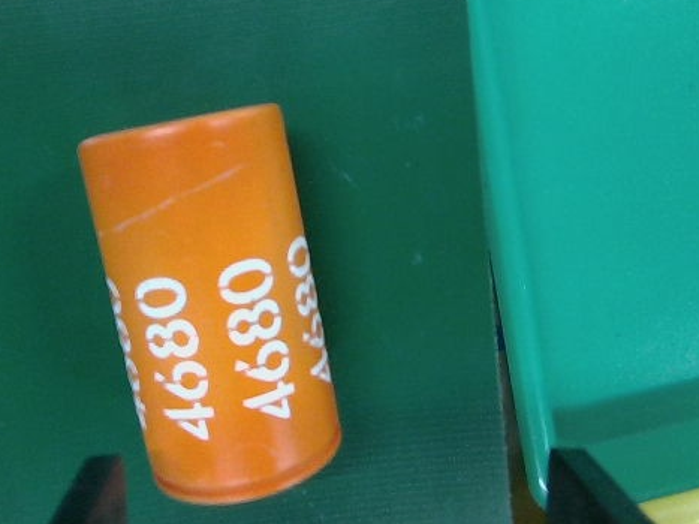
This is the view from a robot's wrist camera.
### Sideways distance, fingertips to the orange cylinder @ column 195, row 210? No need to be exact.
left 3 centimetres

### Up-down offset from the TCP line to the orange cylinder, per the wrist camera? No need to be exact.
up 6 centimetres

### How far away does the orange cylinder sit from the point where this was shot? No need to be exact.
13 centimetres

